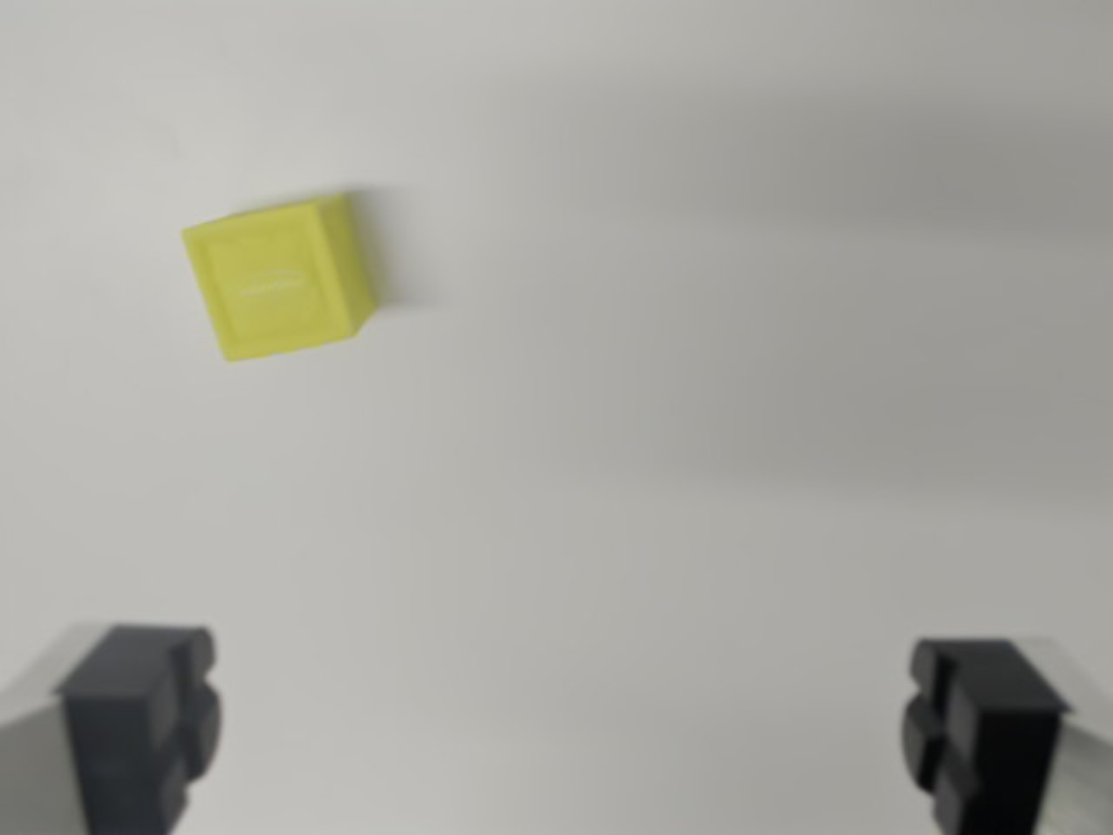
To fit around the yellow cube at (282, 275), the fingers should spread 3.0 inches.
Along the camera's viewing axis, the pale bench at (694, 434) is 17.1 inches out.
